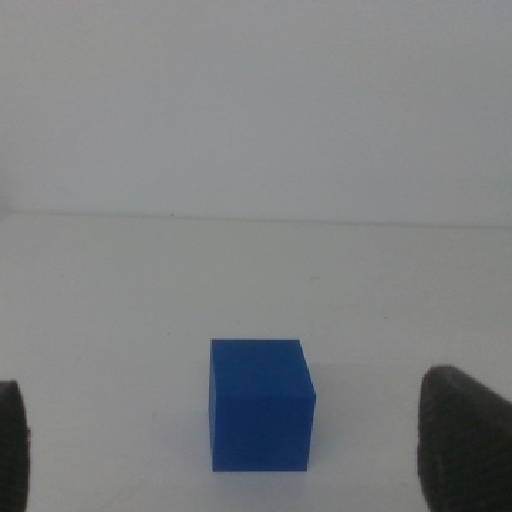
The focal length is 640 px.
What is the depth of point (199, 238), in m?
0.62
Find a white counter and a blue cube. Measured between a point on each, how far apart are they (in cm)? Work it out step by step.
White counter: pixel (320, 270), depth ≈ 56.0 cm
Blue cube: pixel (262, 403), depth ≈ 31.9 cm
Difference in the image plane ≈ 9.2 cm
Depth difference = 56.0 - 31.9 = 24.1 cm
Total distance = sqrt(difference in the image plane^2 + depth difference^2) = sqrt(9.2^2 + 24.1^2) = 25.8 cm
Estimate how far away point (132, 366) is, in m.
0.43
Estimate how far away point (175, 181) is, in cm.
63.3
